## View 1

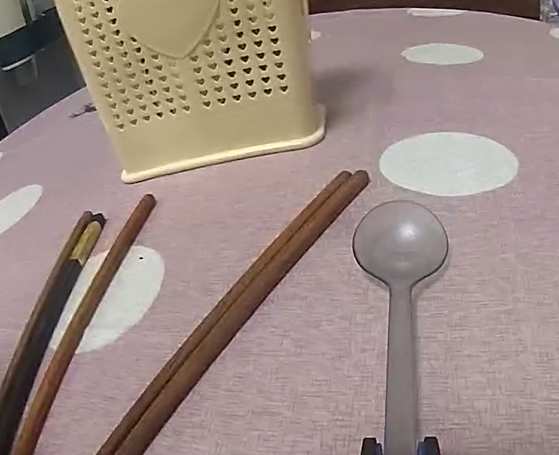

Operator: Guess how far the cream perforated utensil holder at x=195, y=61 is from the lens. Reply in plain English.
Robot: From the lens, the cream perforated utensil holder at x=195, y=61 is about 263 mm away.
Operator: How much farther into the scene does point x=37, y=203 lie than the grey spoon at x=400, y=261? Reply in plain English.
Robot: Along the optical axis, point x=37, y=203 is offset behind the grey spoon at x=400, y=261 by 156 mm.
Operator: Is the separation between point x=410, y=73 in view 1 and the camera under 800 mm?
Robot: Yes.
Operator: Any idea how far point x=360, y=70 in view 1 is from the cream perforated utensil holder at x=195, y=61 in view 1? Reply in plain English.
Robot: The 3D distance between point x=360, y=70 in view 1 and the cream perforated utensil holder at x=195, y=61 in view 1 comes to 173 mm.
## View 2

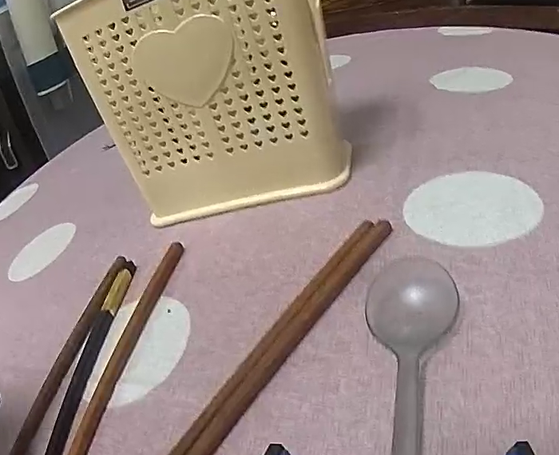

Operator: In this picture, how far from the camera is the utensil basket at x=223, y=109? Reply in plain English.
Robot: The utensil basket at x=223, y=109 appears at a camera distance of 268 mm.
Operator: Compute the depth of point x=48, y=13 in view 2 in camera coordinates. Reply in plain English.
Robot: Point x=48, y=13 in view 2 appears at a camera distance of 804 mm.
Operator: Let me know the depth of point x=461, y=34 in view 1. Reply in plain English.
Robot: The distance from the camera to point x=461, y=34 in view 1 is 447 mm.
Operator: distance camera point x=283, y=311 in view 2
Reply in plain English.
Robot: From the lens, point x=283, y=311 in view 2 is about 214 mm away.
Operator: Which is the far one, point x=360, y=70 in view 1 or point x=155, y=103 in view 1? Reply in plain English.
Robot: Between point x=360, y=70 in view 1 and point x=155, y=103 in view 1, the one lying at greater depth is point x=360, y=70 in view 1.
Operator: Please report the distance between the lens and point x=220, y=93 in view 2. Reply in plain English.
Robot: In camera coordinates, point x=220, y=93 in view 2 has a depth of 262 mm.
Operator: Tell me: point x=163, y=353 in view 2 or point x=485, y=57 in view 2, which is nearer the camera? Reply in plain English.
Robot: From the camera's viewpoint, the closer of point x=163, y=353 in view 2 and point x=485, y=57 in view 2 is point x=163, y=353 in view 2.
